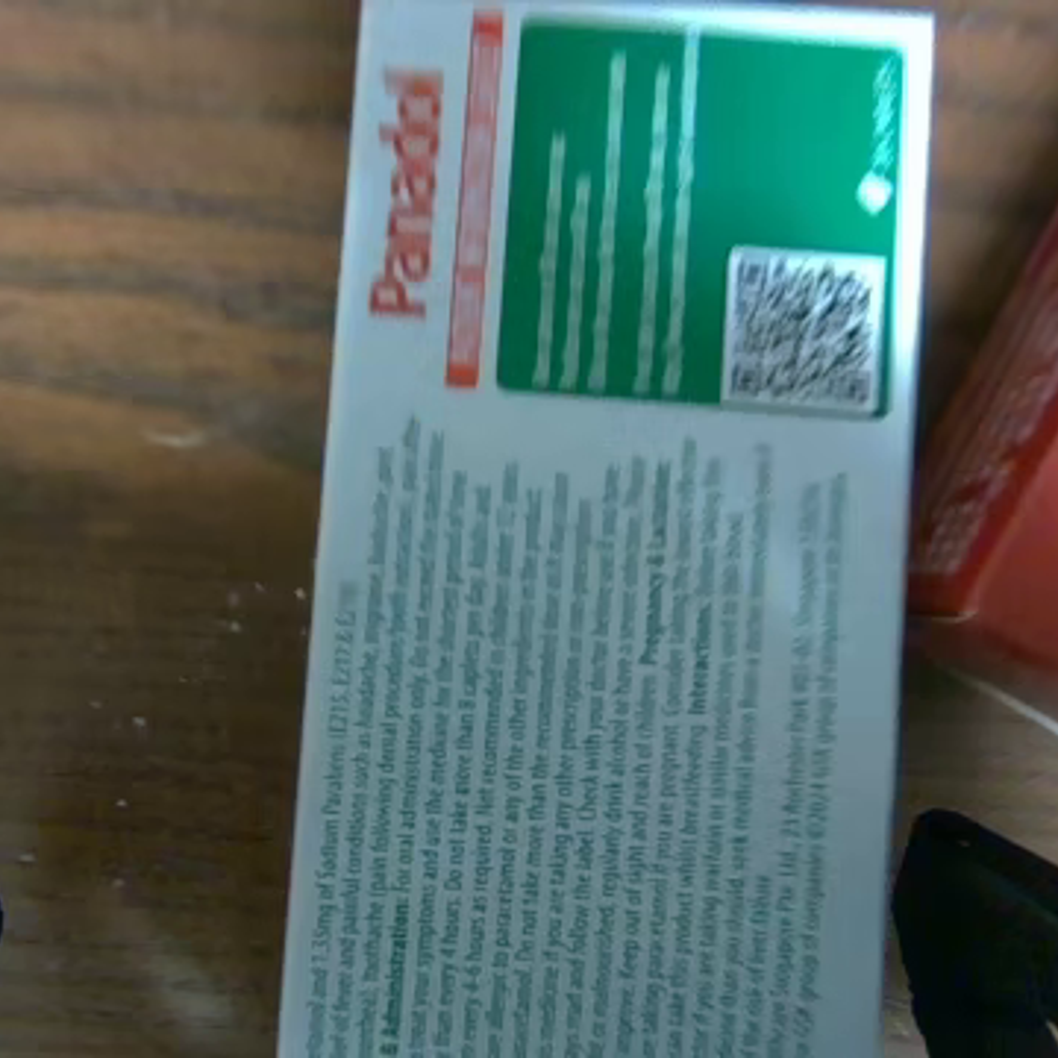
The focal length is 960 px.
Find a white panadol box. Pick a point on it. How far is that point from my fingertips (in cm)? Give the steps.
Where the fingertips would meet: at (413, 870), depth ≈ 9.5 cm
White panadol box: at (601, 721), depth ≈ 8.1 cm
Forward = object depth - fingertip depth = 8.1 - 9.5 = -1.4 cm
Right of the fingertips ≈ 1.6 cm
Down from the fingertips ≈ -1.8 cm
Total distance = √(forward² + right² + down²) = √((-1.4)² + 1.6² + (-1.8)²) = 2.8 cm
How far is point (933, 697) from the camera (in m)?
0.103
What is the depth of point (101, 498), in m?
0.108
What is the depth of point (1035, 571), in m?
0.078
